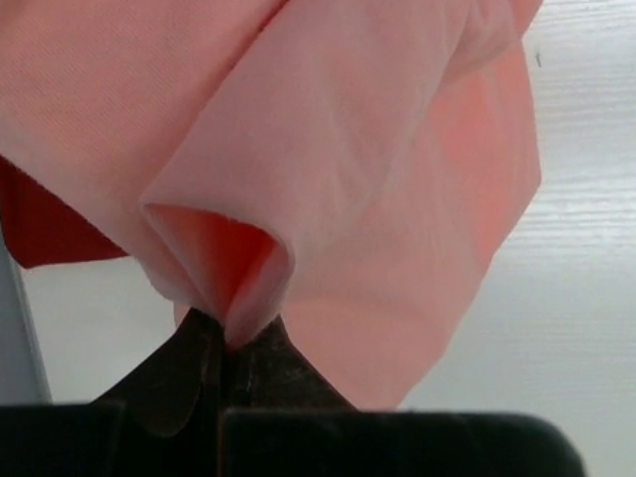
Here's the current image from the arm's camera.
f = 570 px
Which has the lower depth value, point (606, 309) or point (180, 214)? point (180, 214)
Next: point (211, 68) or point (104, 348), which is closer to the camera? point (211, 68)
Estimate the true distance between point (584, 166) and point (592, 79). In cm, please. 4.4
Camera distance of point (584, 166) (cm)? 30.5
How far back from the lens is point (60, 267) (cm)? 31.8
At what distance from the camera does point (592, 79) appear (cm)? 28.8
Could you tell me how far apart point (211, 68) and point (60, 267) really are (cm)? 23.2
